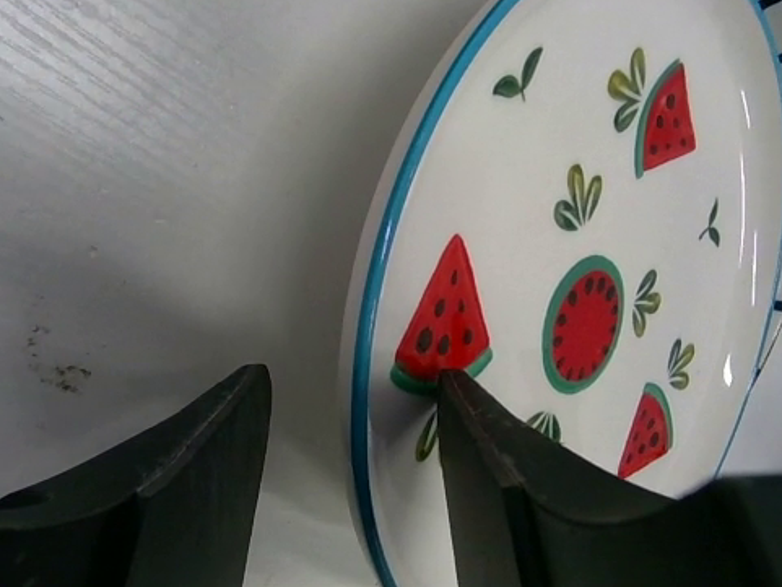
> lateral delta fingertips to the watermelon plate at (x=579, y=265)
2.6 in right
> How far forward must the end effector still travel before its fingertips come level with the watermelon plate at (x=579, y=265)?
1.9 in
